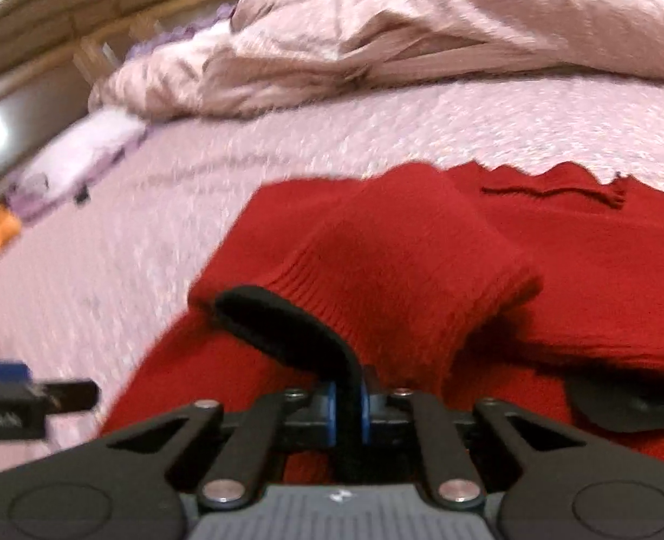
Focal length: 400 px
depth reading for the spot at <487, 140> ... 0.38 metres
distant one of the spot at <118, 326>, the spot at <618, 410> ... The spot at <118, 326>
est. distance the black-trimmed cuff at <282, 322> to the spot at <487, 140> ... 0.34 metres
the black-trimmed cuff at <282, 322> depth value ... 0.12 metres
